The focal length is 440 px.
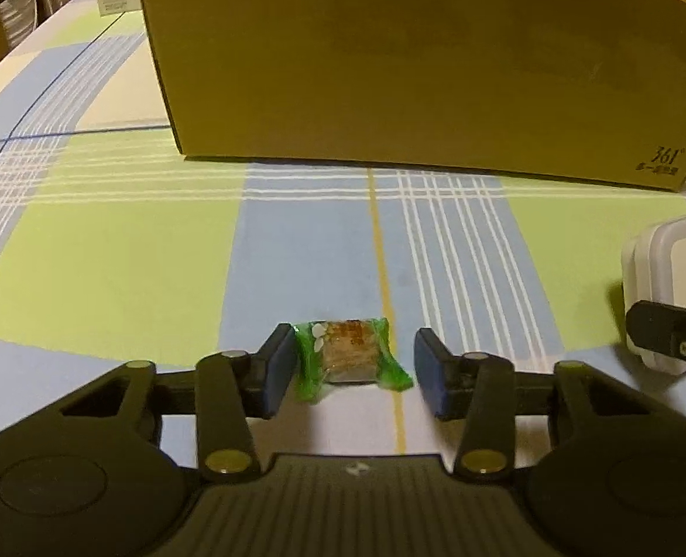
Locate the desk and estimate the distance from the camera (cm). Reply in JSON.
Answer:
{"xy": [105, 257], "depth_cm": 19.9}

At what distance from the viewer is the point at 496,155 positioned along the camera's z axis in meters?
0.23

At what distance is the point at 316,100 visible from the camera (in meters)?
0.20

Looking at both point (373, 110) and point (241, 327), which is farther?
point (373, 110)

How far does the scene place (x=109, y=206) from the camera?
0.722 ft

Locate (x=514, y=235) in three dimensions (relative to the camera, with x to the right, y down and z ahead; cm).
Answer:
(8.8, -2.1, 21.2)

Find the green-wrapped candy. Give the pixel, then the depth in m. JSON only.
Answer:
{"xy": [347, 357], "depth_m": 0.155}

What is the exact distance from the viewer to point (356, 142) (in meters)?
0.23

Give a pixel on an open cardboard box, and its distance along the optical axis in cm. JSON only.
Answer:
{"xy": [427, 52], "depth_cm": 17.7}

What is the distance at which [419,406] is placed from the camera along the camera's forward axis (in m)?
0.16

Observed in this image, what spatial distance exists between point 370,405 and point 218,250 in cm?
10.3

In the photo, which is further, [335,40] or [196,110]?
[196,110]

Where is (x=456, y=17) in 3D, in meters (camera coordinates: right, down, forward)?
(0.049, -0.112, 0.160)

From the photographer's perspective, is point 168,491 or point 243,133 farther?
point 243,133

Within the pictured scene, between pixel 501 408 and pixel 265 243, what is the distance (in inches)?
5.92

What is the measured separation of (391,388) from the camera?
16.2 centimetres

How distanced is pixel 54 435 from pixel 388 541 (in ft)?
0.19

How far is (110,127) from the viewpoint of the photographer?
265 mm

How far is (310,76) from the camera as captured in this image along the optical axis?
19.3cm

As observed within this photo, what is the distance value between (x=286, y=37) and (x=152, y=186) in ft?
0.38
